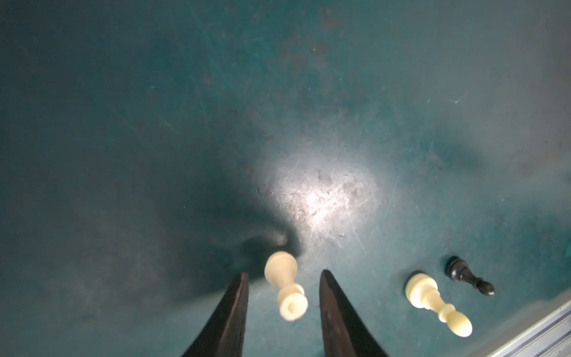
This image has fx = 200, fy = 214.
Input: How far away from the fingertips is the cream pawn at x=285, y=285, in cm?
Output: 0.9 cm
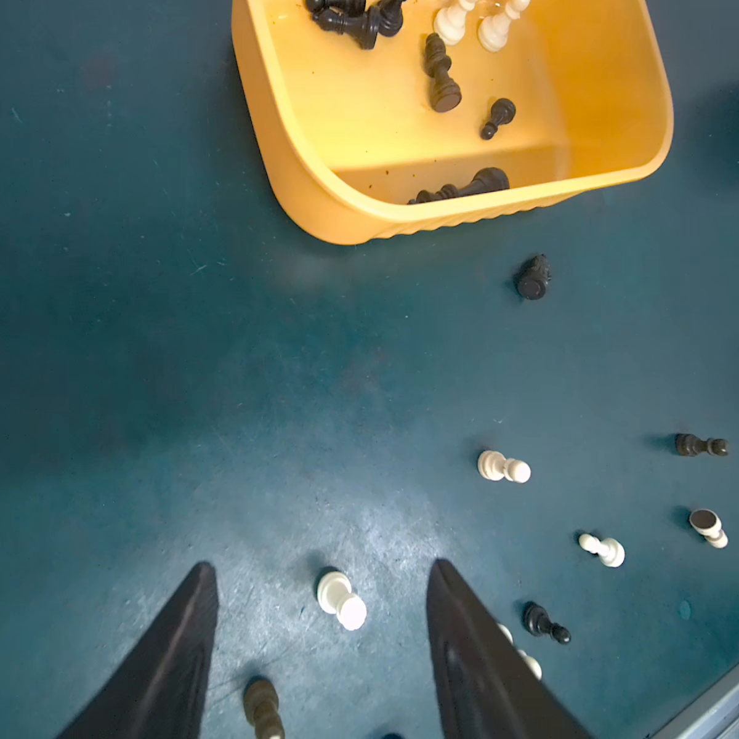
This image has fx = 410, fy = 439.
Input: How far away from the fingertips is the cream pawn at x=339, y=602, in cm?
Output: 10.1 cm
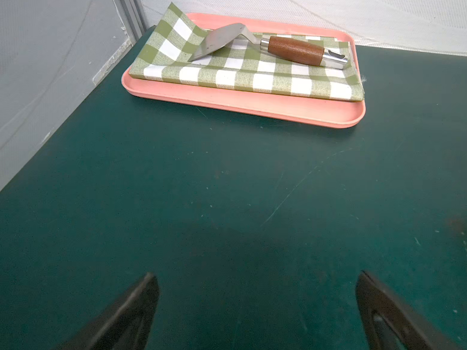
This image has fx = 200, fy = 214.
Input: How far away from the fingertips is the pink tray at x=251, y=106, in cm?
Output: 18.7 cm
